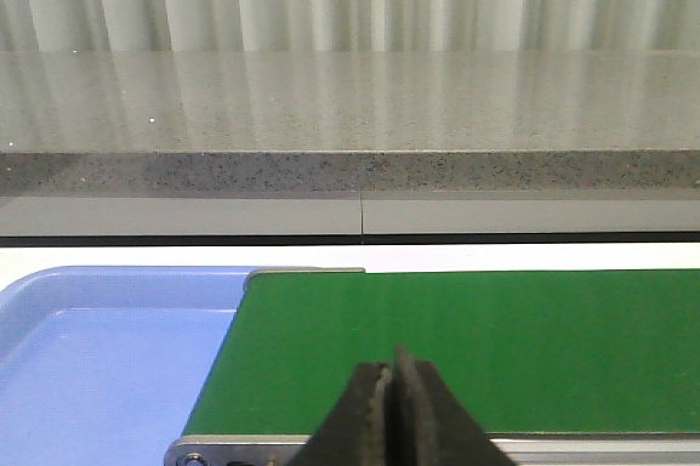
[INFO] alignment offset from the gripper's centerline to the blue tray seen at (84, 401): left by 7.4 inches, down by 5.5 inches
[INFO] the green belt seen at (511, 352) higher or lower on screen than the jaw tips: higher
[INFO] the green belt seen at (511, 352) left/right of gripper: right
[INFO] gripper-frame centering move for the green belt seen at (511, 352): right by 2.6 inches, down by 3.1 inches
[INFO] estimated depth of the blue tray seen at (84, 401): 15.0 inches
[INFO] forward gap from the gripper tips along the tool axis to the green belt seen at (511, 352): 6.9 inches
